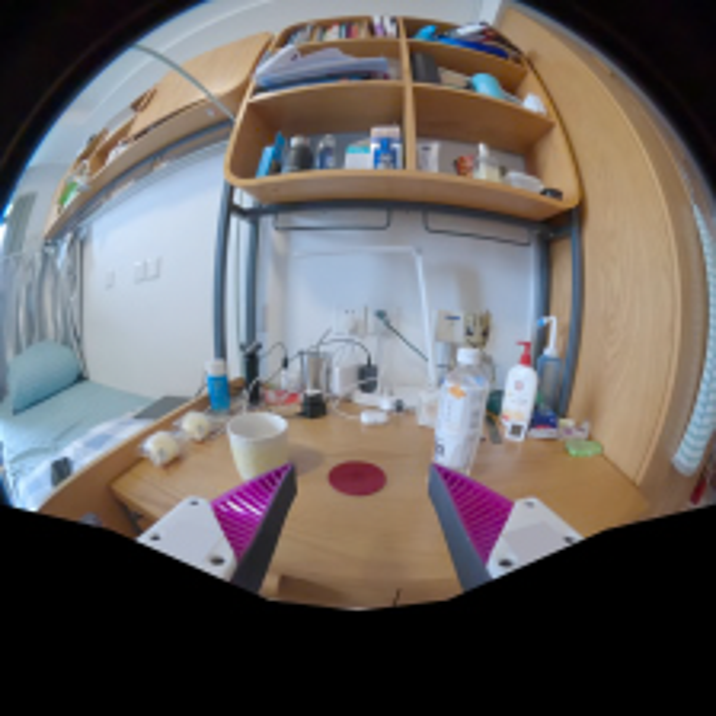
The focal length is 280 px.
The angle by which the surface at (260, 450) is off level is 82°.
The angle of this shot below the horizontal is 13°.
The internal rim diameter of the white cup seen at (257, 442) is 0.09 metres.
